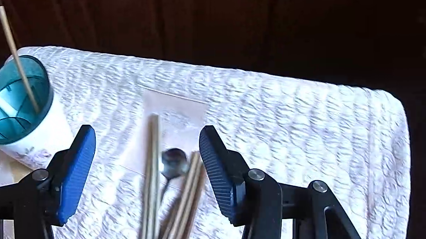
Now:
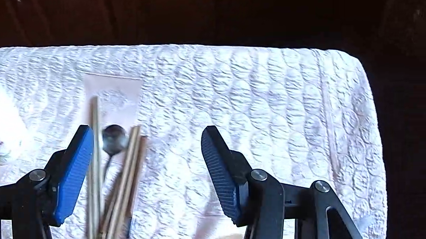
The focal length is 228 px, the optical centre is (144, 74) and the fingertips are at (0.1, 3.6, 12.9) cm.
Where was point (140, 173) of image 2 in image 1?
[199, 200]
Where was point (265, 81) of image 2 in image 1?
[323, 118]
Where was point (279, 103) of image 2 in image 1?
[332, 140]
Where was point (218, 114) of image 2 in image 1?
[277, 146]
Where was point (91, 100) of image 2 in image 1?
[150, 118]
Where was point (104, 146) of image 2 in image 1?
[164, 170]
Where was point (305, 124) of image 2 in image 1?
[351, 163]
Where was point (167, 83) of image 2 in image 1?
[233, 110]
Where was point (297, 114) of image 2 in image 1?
[346, 153]
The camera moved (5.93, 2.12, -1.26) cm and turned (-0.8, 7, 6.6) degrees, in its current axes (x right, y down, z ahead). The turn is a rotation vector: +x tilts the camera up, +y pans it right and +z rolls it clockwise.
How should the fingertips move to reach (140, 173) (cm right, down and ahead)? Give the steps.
Same point in image 1: (199, 200)
Lens distortion: too large to triangulate
Estimated depth: about 26.7 cm
Right of the camera: about -0.4 cm
Down from the camera: about 12.5 cm
Offset = (right, down, depth) - fingertips = (-0.4, 12.5, 26.7) - (0.1, 3.6, 12.9) = (-0.5, 8.9, 13.8) cm
Between the fingers? no
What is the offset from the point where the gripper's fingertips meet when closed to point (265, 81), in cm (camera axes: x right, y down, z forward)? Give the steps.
Same point in image 1: (323, 118)
Lens distortion: too large to triangulate
Estimated depth: about 29.4 cm
Right of the camera: about 17.5 cm
Down from the camera: about 1.1 cm
Offset = (right, down, depth) - fingertips = (17.5, 1.1, 29.4) - (0.1, 3.6, 12.9) = (17.4, -2.5, 16.5) cm
Between the fingers? no
